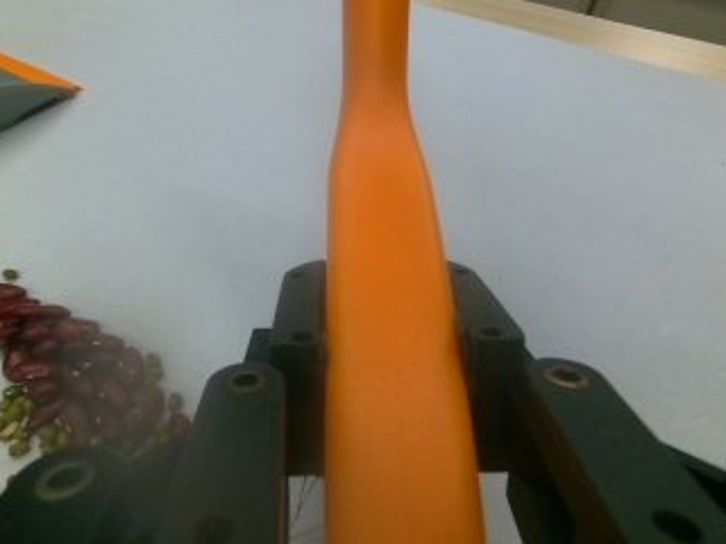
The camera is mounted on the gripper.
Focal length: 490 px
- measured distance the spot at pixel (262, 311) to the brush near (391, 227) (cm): 9
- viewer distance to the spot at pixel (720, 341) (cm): 18
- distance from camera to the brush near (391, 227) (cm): 10
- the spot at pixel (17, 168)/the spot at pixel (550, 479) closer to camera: spot at pixel (550, 479)
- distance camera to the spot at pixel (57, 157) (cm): 22
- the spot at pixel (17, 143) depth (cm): 22
